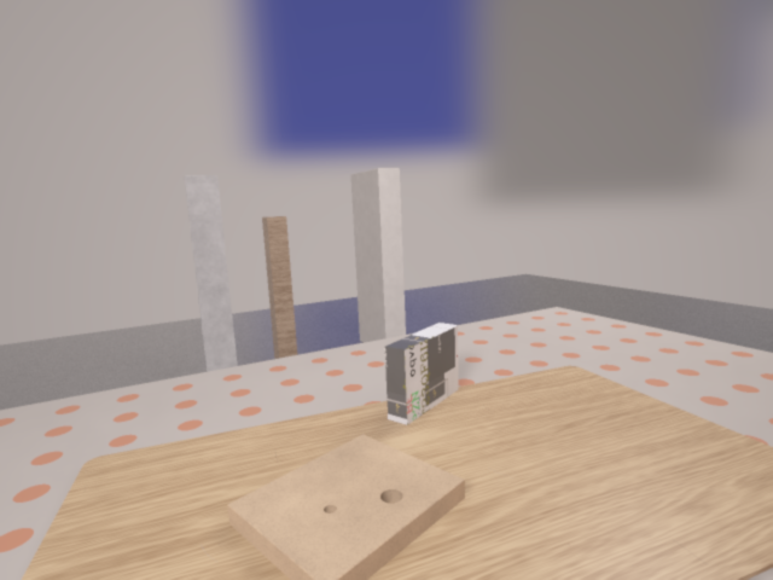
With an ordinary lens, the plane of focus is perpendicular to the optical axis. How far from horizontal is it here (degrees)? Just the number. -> 80
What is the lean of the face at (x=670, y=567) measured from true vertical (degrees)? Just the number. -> 90
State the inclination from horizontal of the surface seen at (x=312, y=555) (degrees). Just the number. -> 0
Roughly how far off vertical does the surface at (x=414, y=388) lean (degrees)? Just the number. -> 0
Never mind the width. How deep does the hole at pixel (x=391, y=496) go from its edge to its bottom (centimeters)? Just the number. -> 0.9
